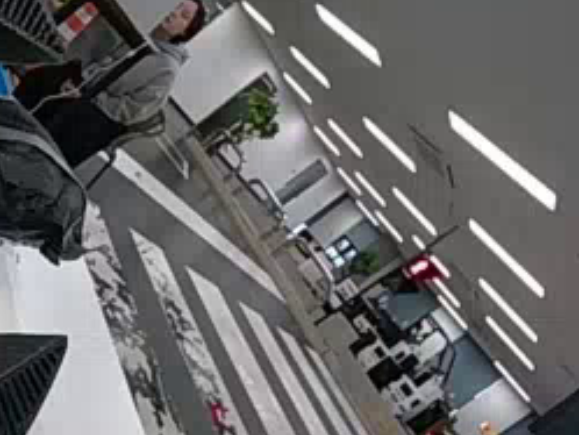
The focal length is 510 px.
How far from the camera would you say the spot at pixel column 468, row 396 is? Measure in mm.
8602 millimetres.
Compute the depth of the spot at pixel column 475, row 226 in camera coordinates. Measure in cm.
655.0 centimetres.
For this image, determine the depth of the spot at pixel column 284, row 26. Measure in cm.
757.0 centimetres.
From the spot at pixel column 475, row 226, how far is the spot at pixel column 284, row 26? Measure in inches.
156.8 inches.
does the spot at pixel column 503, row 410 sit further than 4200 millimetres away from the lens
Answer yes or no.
Yes.
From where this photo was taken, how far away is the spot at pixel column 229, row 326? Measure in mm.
3961 millimetres.
